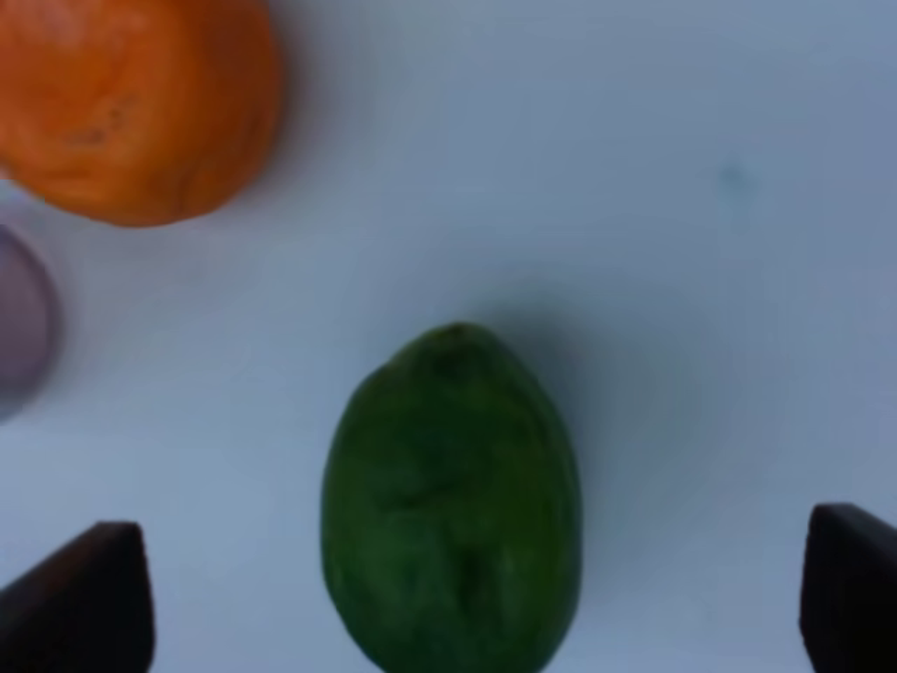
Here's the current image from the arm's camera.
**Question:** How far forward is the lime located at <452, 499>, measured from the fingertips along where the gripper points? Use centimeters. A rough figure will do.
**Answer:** around 5cm

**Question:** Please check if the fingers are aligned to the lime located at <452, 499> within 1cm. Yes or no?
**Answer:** no

